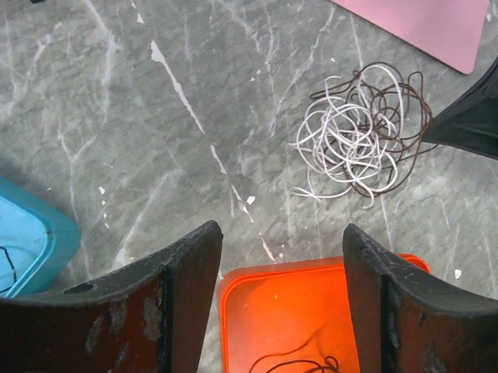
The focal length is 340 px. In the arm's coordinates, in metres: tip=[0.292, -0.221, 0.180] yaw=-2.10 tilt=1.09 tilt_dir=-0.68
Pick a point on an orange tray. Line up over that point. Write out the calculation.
Orange tray: at (285, 312)
Spot straight below the gripper: (235, 238)
Gap right in the image ~ 0.048 m
Gap up in the image ~ -0.068 m
Image right, in the arm's axes = (cos(yaw), sin(yaw)) = (cos(-2.10), sin(-2.10)) = (-0.505, -0.863)
Image up, in the arm's axes = (-sin(yaw), cos(yaw)) = (0.863, -0.505)
Move = gap right * image right + gap up * image up = 0.048 * (-0.505, -0.863) + (-0.068) * (0.863, -0.505) = (-0.083, -0.007) m
Target = tip + move = (0.292, -0.221) + (-0.083, -0.007) = (0.209, -0.228) m
Length of the move = sqrt((-0.083)**2 + (-0.007)**2) = 0.083 m
Already lined up (within 0.02 m)? 0.083 >= 0.02, so no
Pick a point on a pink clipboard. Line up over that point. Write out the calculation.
Pink clipboard: at (439, 25)
Spot straight below the gripper: (235, 238)
Gap right in the image ~ 0.235 m
Gap up in the image ~ 0.265 m
Image right, in the arm's axes = (cos(yaw), sin(yaw)) = (cos(-2.10), sin(-2.10)) = (-0.505, -0.863)
Image up, in the arm's axes = (-sin(yaw), cos(yaw)) = (0.863, -0.505)
Move = gap right * image right + gap up * image up = 0.235 * (-0.505, -0.863) + 0.265 * (0.863, -0.505) = (0.110, -0.337) m
Target = tip + move = (0.292, -0.221) + (0.110, -0.337) = (0.402, -0.558) m
Length of the move = sqrt(0.110**2 + (-0.337)**2) = 0.354 m
Already lined up (within 0.02 m)? 0.354 >= 0.02, so no
